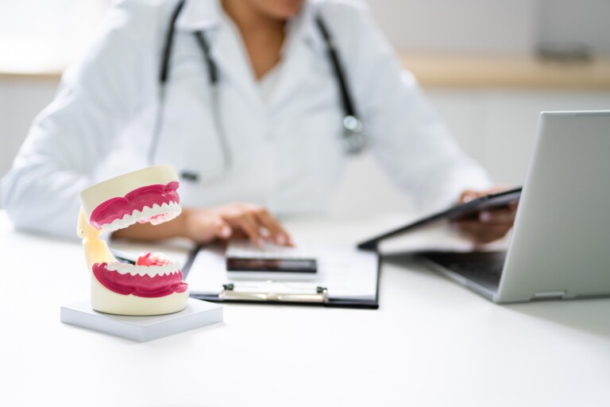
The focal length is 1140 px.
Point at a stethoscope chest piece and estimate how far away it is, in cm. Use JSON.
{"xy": [353, 135], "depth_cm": 195.5}
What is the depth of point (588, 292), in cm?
127.2
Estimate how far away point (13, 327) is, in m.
1.109
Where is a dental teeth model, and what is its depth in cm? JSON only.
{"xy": [149, 269], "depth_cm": 110.5}
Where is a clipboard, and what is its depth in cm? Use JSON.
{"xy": [290, 286], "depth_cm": 126.4}
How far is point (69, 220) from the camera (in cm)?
153.3
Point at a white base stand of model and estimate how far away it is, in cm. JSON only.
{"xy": [143, 323], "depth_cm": 108.1}
